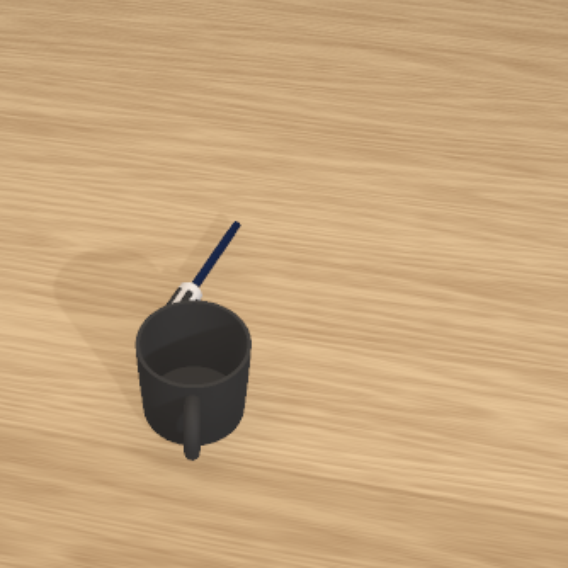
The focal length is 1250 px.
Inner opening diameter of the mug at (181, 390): 67 millimetres
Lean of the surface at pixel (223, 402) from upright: 3°
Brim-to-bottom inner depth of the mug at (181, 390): 59 millimetres
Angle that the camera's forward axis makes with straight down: 44°
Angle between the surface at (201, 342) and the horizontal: 87°
